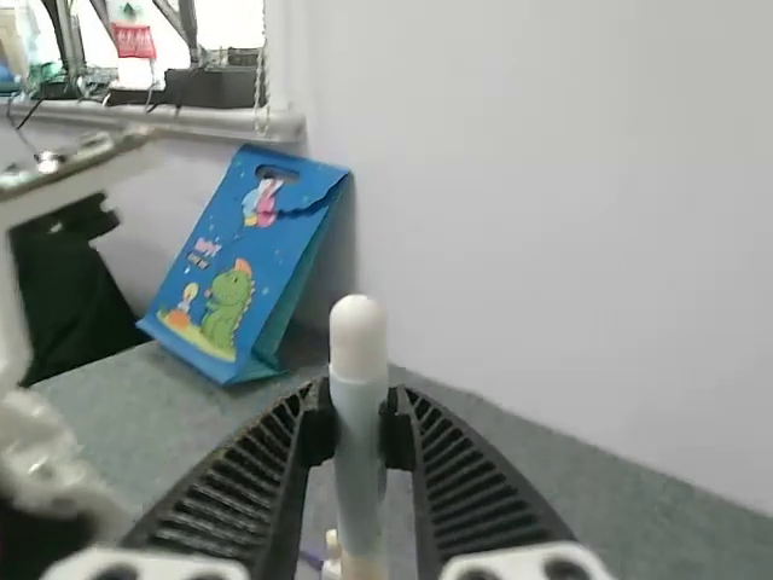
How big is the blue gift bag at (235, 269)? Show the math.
Real span: about 25.7 cm
Endpoints: (201, 370), (275, 153)
Apparent span = sqrt((275 - 201)^2 + (370 - 153)^2) = 229 px
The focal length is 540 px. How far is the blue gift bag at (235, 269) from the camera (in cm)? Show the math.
Depth = focal length * real span / apparent span = 540 * 25.7 / 229 = 60.6 cm
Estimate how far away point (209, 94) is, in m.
0.662
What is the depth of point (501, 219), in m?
0.488
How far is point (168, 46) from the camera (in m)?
0.808
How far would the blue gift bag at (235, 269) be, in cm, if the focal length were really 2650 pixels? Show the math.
Depth = focal length * real span / apparent span = 2650 * 25.7 / 229 = 297.4 cm
